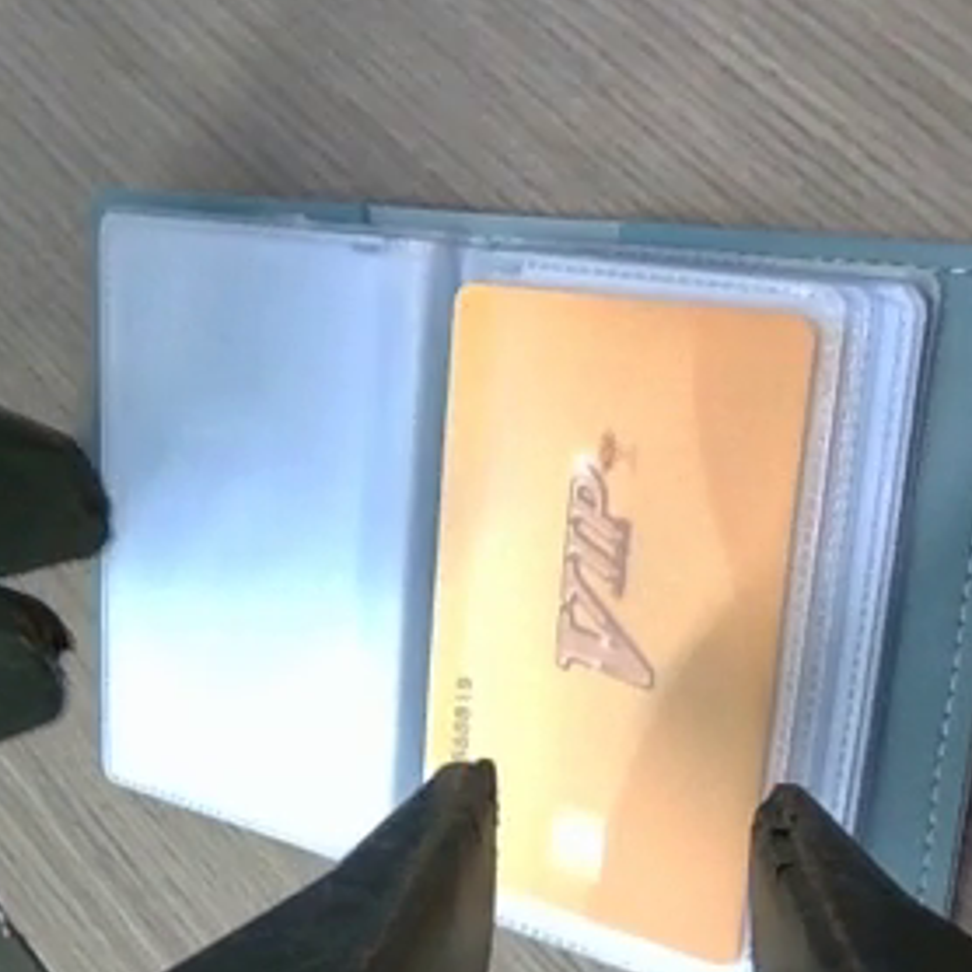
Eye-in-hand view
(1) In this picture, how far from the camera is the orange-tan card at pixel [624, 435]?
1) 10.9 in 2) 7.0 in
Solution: 2
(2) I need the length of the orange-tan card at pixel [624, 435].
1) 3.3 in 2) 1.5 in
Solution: 1
